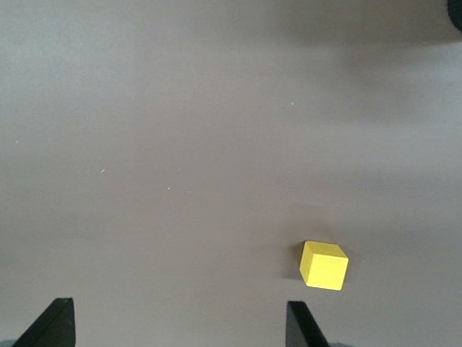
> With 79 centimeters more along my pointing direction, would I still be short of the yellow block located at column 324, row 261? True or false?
false
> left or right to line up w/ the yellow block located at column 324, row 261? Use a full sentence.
The yellow block located at column 324, row 261 lies to the gripper's right.
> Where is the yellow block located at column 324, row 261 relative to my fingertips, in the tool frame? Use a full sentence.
In the tool frame, the offset from the fingertips to the yellow block located at column 324, row 261 is 17.3 centimeters right, 9.1 centimeters down and 31.8 centimeters forward.
